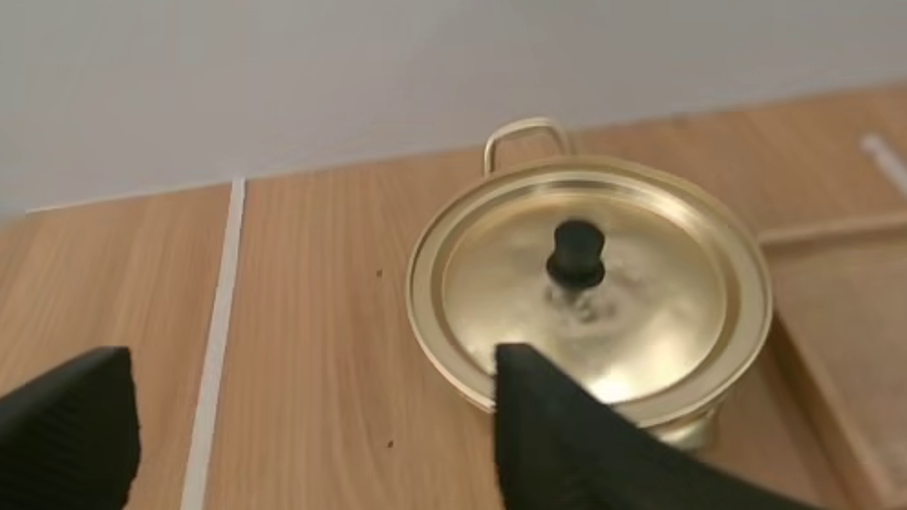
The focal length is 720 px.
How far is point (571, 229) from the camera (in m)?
0.333
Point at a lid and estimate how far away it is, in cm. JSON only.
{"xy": [602, 262], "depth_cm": 34.6}
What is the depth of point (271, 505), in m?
0.358
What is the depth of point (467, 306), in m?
0.349
